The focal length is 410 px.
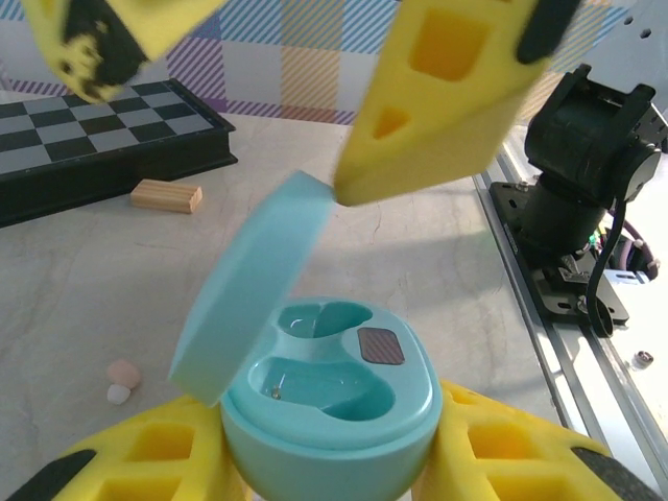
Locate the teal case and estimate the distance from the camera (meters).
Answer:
(334, 402), 0.070 meters

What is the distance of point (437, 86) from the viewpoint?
2.54 inches

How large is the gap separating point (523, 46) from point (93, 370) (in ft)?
0.96

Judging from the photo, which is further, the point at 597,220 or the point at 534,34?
the point at 597,220

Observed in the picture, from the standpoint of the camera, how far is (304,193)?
0.208 ft

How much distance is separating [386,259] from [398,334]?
11.11 inches

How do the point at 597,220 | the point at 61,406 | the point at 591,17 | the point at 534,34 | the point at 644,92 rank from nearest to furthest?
the point at 534,34 → the point at 61,406 → the point at 644,92 → the point at 597,220 → the point at 591,17

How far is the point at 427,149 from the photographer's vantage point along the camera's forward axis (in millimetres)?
69

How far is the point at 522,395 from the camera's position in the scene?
0.27 meters

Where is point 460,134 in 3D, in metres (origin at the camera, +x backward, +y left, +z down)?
(-0.068, -0.022, -0.020)

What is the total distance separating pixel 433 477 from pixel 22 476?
24.9cm

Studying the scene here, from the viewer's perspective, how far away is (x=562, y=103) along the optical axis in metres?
0.31

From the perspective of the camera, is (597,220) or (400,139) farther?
(597,220)

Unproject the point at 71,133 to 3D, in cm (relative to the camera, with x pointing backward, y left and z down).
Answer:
(-41.7, 26.3, -12.2)

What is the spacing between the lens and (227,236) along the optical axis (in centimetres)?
37.6

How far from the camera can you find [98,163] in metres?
0.39

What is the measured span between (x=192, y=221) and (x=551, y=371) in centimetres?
32.4

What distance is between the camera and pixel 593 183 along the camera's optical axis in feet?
0.98
